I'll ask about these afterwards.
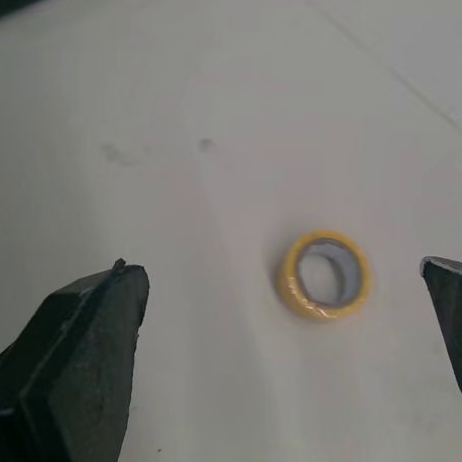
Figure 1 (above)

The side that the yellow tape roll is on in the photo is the right.
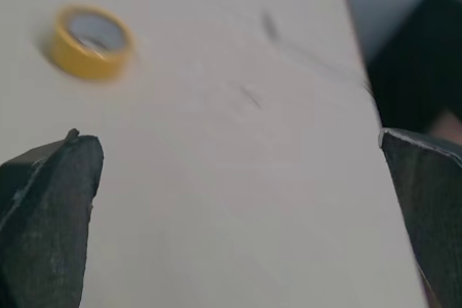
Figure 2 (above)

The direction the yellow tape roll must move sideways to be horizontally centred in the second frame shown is right.
